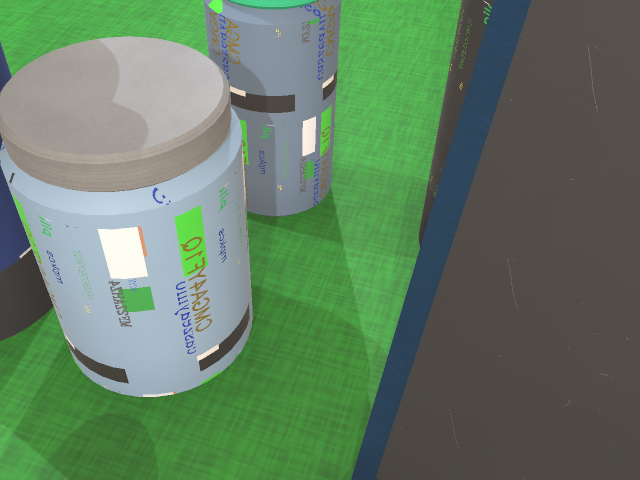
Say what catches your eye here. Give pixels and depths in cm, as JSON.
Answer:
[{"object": "jar", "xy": [134, 208], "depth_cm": 21.7}]

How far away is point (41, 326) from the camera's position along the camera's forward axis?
0.321 metres

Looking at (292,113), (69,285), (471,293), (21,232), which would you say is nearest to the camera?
(471,293)

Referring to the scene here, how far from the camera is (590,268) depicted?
0.178 metres

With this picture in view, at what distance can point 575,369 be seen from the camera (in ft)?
0.626

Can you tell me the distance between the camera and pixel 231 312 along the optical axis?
0.282 metres

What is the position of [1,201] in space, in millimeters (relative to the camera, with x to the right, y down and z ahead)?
(-131, -16, 277)

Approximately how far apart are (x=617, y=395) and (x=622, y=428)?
0.035 ft

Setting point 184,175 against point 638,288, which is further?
point 184,175

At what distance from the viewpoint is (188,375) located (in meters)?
0.285

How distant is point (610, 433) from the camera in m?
0.193

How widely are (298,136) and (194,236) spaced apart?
12.0 cm

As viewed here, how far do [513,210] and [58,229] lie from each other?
0.145m

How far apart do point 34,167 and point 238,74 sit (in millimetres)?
128

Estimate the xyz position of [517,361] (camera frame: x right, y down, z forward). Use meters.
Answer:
(0.058, 0.036, 0.200)

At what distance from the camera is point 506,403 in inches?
8.17

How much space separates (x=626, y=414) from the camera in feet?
0.616

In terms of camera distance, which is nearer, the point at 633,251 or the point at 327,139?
the point at 633,251
